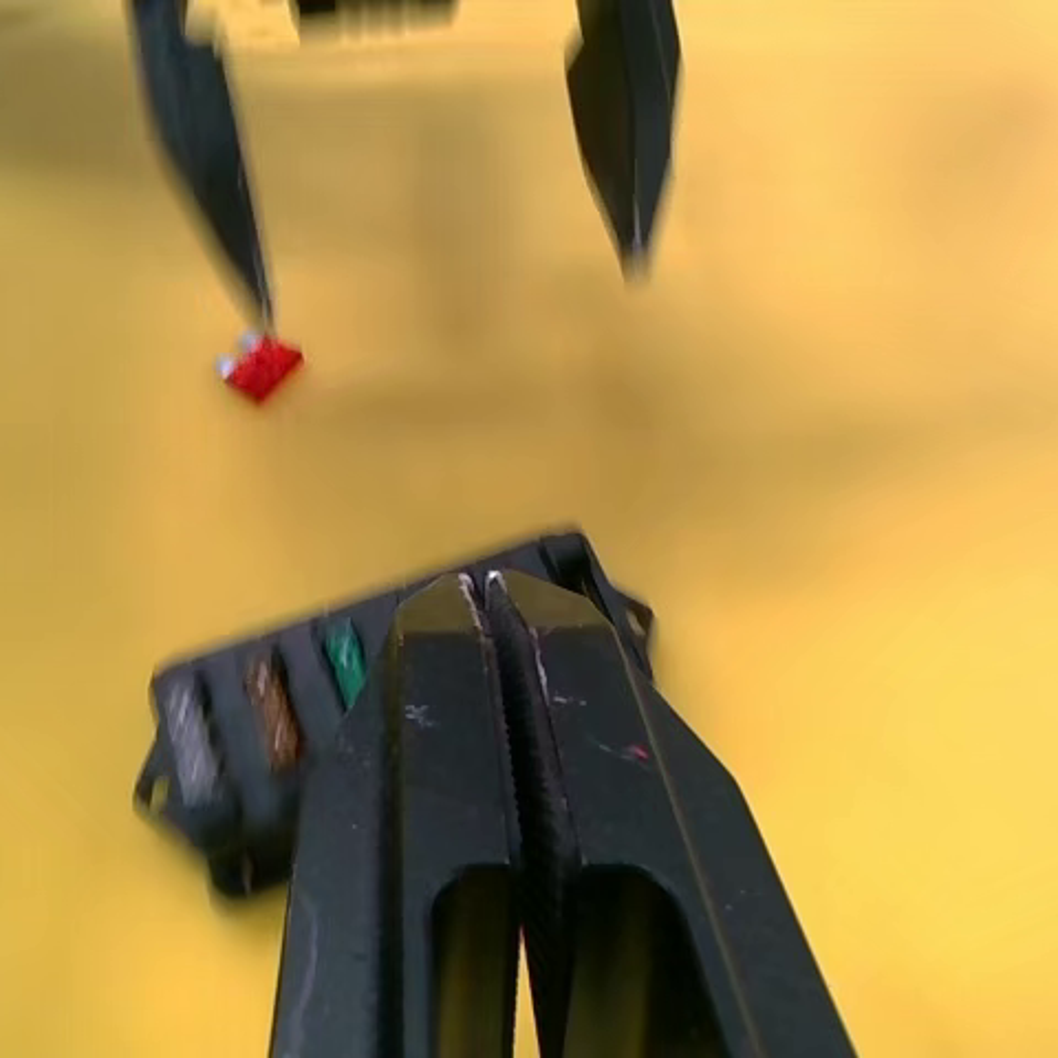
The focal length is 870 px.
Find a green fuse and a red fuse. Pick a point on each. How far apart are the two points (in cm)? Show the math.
Green fuse: pixel (344, 649), depth ~ 16.4 cm
Red fuse: pixel (265, 362), depth ~ 22.1 cm
Offset in the image plane ~ 6.9 cm
Depth offset = 22.1 - 16.4 = 5.7 cm
Distance = sqrt(offset in the image plane**2 + depth offset**2) = sqrt(6.9**2 + 5.7**2) = 8.9 cm
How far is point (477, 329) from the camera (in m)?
0.227
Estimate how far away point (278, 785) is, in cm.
15.3
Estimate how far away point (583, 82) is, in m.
0.182
